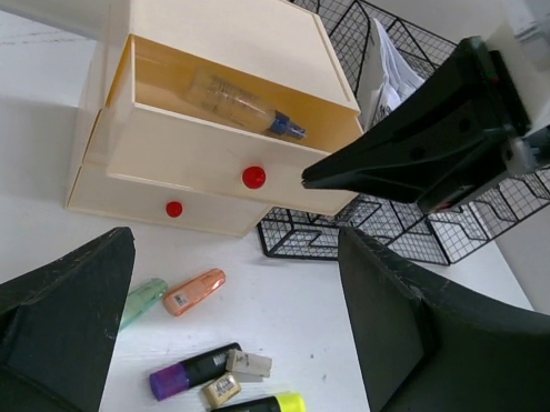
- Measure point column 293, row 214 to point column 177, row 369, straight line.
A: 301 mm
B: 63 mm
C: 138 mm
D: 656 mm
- A
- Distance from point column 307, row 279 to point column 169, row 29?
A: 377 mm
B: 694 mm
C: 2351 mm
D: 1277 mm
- A
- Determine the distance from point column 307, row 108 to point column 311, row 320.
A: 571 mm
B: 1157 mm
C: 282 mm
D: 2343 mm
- C
